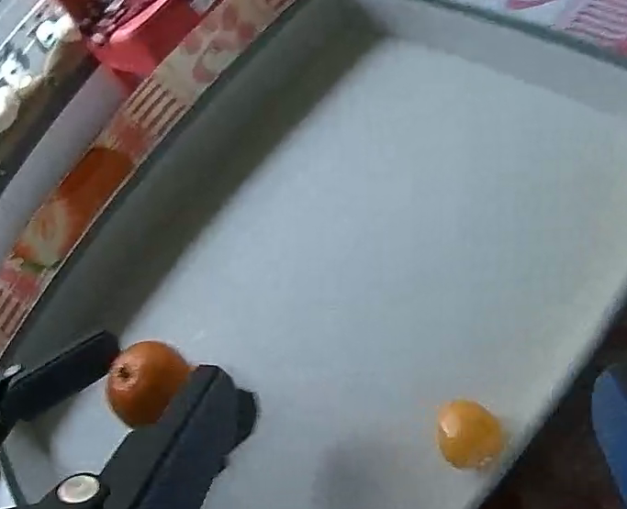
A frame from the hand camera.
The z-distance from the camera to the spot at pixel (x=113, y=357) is 232mm.
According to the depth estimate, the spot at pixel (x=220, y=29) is 293mm from the camera.
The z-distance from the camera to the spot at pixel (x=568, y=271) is 176mm.
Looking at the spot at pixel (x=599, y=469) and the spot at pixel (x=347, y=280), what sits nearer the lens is the spot at pixel (x=599, y=469).
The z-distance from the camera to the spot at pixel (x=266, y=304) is 228mm.
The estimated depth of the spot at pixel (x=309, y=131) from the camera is 262mm.
